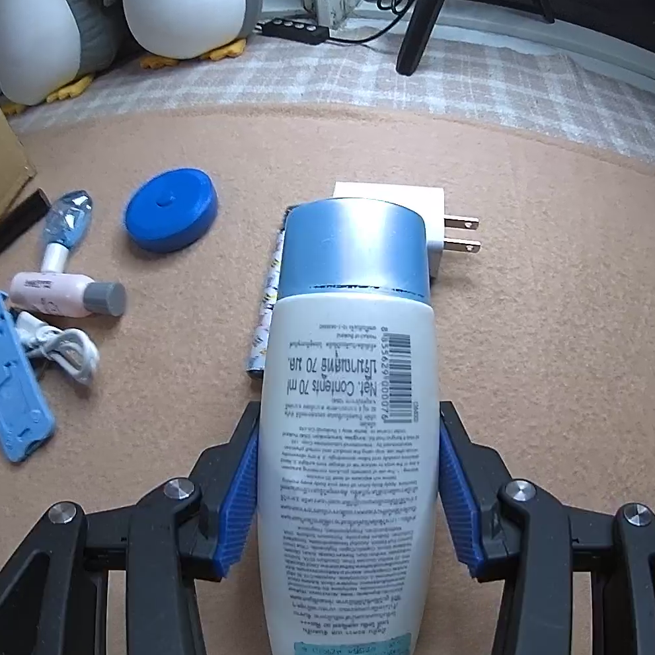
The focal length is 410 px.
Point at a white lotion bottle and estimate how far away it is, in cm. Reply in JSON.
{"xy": [346, 442], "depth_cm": 9.0}
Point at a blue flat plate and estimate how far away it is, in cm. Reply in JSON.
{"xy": [7, 386], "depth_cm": 13.6}
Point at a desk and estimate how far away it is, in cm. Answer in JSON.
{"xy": [644, 376], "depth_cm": 14.5}
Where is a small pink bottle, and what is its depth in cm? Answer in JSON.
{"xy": [65, 297], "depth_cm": 15.6}
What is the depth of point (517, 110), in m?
0.242
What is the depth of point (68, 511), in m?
0.061
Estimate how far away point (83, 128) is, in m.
0.256
